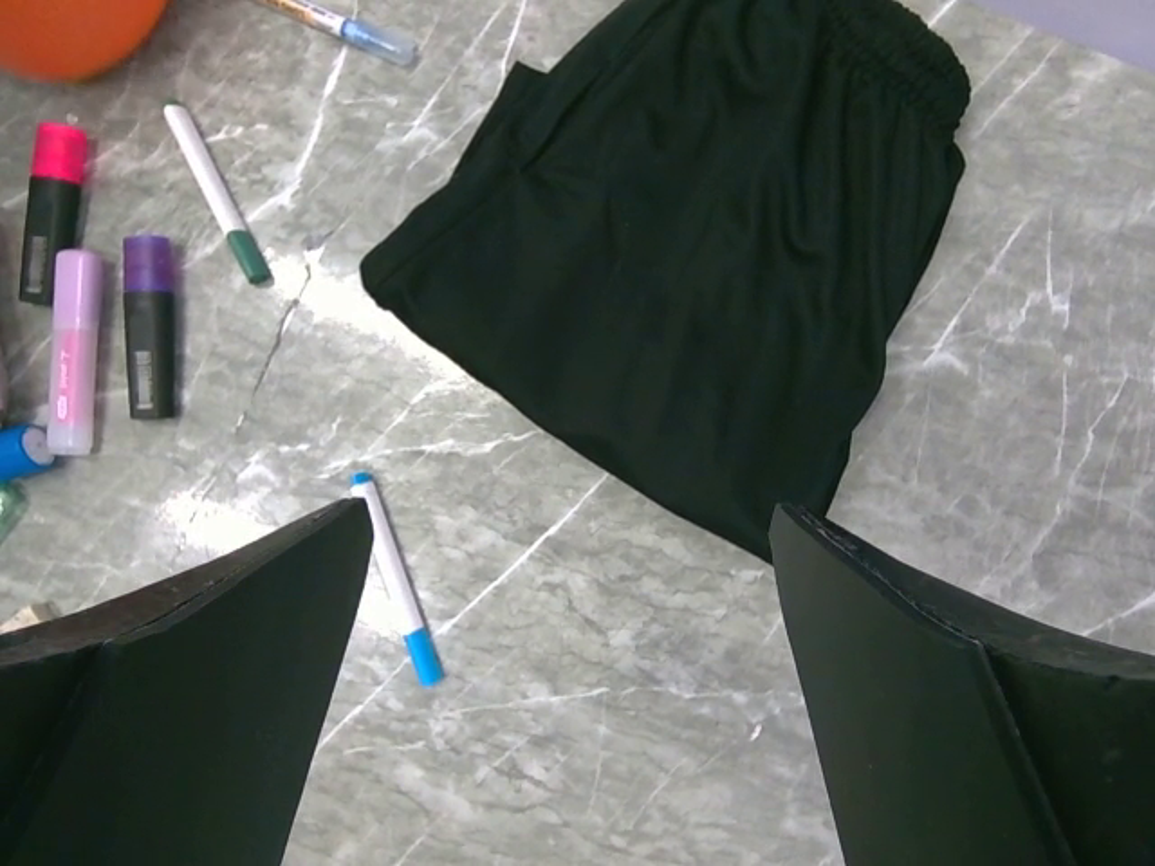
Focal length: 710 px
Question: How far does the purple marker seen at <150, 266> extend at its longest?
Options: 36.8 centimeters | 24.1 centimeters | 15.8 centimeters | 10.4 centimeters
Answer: 10.4 centimeters

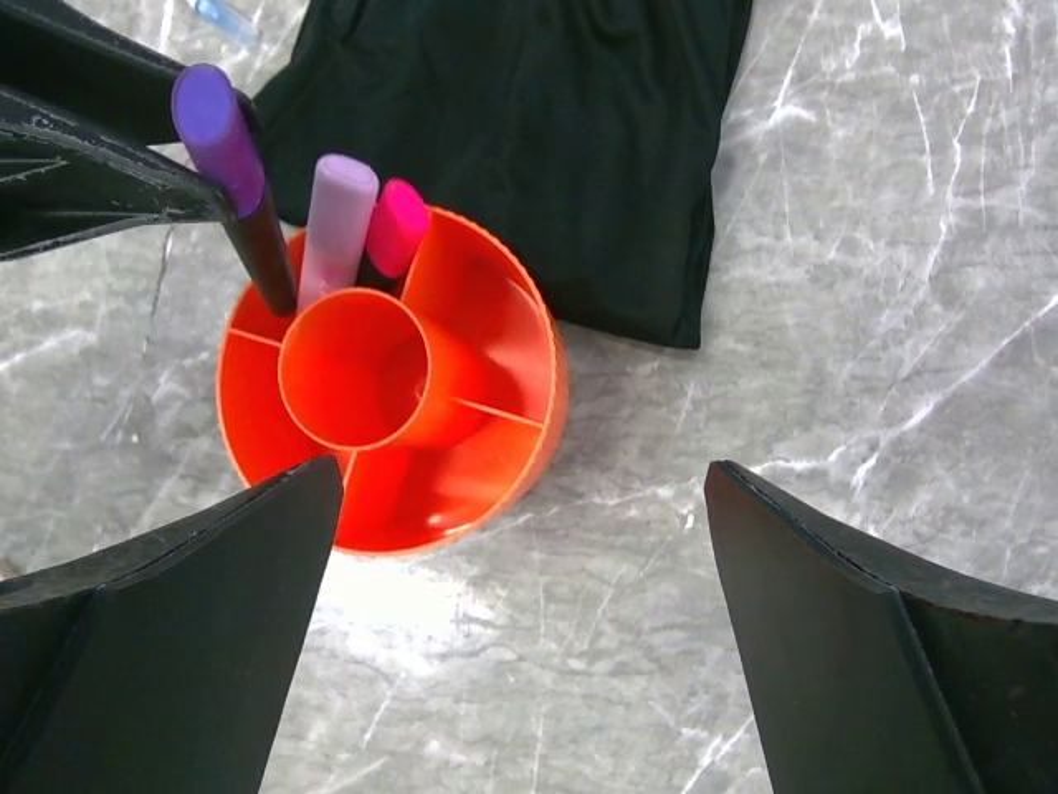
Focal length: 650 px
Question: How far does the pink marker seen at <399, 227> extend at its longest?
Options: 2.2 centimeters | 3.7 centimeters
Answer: 3.7 centimeters

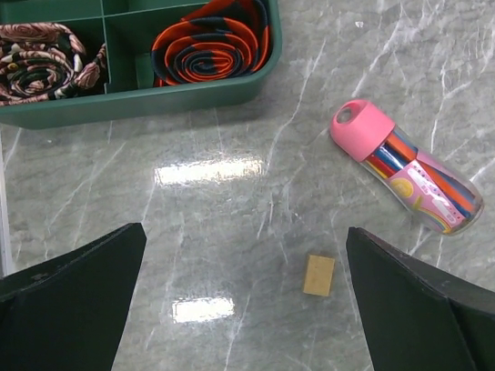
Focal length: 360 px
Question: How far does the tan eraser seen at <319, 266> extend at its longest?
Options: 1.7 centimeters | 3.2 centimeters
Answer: 3.2 centimeters

